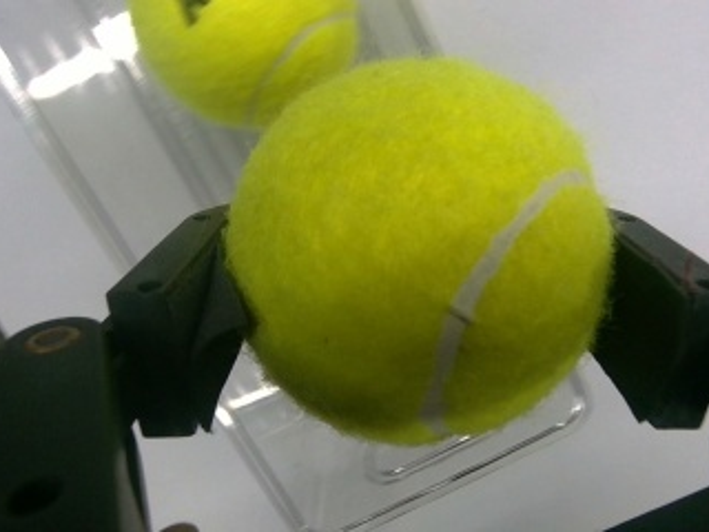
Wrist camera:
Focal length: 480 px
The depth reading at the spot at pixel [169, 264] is 8.2cm.
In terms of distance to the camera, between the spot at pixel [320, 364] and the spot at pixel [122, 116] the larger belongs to the spot at pixel [122, 116].
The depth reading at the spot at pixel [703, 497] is 23.5cm.
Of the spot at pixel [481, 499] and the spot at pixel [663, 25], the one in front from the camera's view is the spot at pixel [663, 25].
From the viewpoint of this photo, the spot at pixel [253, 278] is 8.4cm away.
